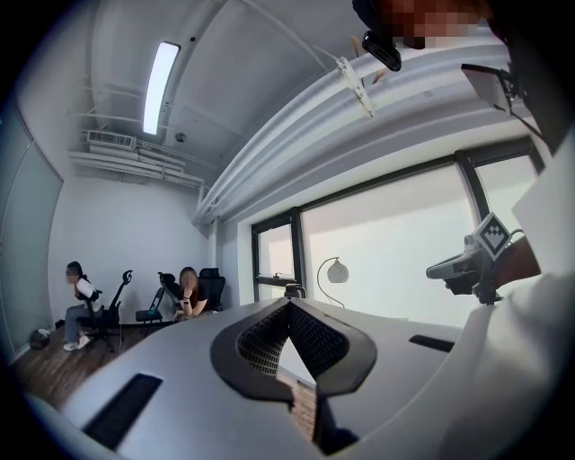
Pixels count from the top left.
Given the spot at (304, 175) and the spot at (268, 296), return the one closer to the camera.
spot at (304, 175)
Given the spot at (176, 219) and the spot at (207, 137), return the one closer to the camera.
spot at (207, 137)
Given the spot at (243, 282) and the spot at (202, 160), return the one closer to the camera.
spot at (243, 282)
